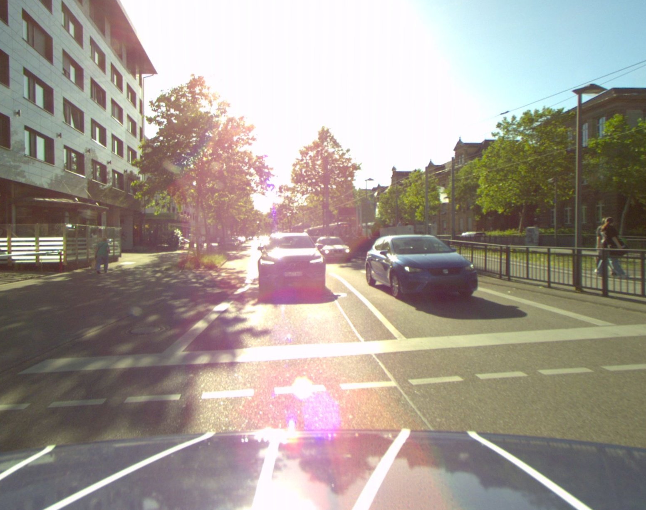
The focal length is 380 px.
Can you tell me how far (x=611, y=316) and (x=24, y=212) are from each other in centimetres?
2681

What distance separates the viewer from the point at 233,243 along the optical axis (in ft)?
157

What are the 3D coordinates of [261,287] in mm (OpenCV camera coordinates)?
(-2174, 1061, 12536)

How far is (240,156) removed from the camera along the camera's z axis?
20762 millimetres

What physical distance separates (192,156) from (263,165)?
14.1ft

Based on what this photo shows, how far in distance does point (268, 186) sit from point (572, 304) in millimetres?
16650

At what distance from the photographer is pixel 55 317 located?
24.3 feet

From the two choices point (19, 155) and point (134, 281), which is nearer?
point (134, 281)

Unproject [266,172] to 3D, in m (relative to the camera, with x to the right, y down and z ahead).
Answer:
(-3.58, -5.02, 22.55)

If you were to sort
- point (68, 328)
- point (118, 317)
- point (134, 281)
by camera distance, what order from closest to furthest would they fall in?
1. point (68, 328)
2. point (118, 317)
3. point (134, 281)

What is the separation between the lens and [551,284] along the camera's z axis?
11504 mm

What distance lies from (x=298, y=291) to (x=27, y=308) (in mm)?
6965

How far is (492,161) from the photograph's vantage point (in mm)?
44218

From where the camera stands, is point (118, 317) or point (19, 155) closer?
point (118, 317)

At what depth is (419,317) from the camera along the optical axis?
308 inches

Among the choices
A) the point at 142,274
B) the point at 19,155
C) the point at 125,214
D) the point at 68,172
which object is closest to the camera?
the point at 142,274

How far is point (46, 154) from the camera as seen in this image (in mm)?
23104

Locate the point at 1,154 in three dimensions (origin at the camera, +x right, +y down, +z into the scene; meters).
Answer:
(-15.02, -4.63, 15.69)

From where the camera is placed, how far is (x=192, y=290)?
11.6 metres

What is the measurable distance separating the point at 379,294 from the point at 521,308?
3362 millimetres

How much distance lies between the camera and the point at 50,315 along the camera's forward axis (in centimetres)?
761

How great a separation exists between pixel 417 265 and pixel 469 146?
73.1 meters
